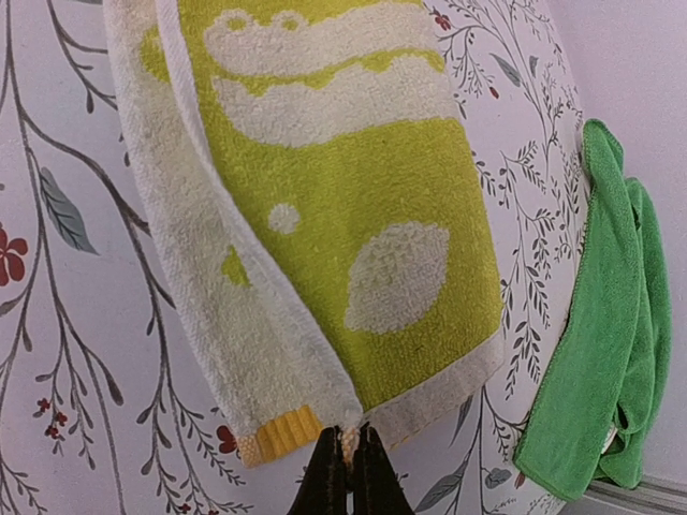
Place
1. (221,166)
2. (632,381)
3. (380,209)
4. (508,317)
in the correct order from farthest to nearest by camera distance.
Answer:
1. (632,381)
2. (508,317)
3. (380,209)
4. (221,166)

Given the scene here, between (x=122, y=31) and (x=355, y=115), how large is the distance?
0.279 feet

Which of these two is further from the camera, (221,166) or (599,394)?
(599,394)

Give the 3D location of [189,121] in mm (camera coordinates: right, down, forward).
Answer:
(-46, -39, 97)

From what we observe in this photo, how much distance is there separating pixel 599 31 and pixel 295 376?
0.381 m

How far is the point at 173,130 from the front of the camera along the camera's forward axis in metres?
0.096

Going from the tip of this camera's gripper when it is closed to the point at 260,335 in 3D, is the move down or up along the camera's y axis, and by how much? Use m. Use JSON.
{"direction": "up", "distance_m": 0.028}

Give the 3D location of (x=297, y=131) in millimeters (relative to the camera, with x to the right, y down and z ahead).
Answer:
(-15, -40, 114)

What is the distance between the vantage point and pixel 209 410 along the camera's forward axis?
101mm

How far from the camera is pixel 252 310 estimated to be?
0.354ft

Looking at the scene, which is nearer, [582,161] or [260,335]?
[260,335]

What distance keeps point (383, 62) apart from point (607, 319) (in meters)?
0.264

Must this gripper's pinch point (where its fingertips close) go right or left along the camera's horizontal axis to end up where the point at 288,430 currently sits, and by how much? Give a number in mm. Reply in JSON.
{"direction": "left", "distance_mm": 20}

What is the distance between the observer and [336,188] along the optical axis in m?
0.119

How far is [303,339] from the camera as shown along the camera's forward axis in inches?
4.47

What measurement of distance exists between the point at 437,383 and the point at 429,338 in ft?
0.073

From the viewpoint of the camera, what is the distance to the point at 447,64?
0.163 metres

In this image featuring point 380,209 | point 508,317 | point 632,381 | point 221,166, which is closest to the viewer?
point 221,166

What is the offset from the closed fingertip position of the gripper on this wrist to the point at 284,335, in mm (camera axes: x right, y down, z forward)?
(-20, -27, 18)

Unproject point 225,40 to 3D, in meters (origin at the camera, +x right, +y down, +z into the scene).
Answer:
(-0.040, -0.071, 0.103)

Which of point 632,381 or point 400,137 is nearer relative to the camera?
point 400,137

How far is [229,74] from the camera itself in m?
0.104

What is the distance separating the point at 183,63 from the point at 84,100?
0.108ft

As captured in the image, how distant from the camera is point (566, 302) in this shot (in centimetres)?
22.1

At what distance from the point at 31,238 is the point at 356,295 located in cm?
10.4

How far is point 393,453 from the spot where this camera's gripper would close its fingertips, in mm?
58

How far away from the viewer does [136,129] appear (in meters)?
0.091
